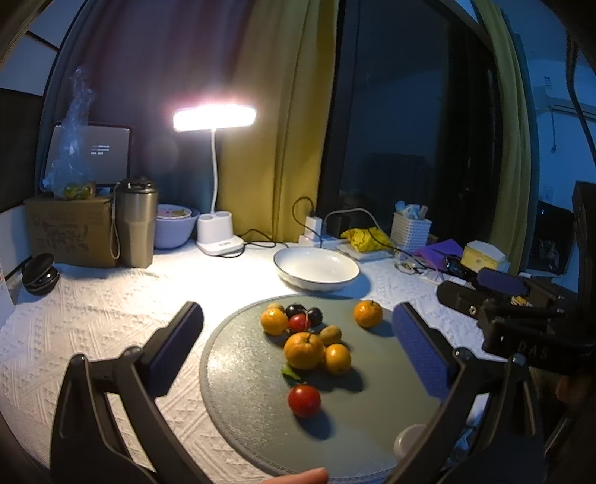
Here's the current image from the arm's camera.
- Can you tell me whether the spot at pixel (451, 174) or the spot at pixel (341, 357) is closer to the camera?
- That's the spot at pixel (341, 357).
- What is the true 3D distance from the spot at pixel (437, 217) to the spot at pixel (168, 281)? A rough figure will do.
- About 120 cm apart.
- In this picture, how far from the camera is the spot at pixel (231, 232)? A rough figure will do.
- Close to 56 cm.
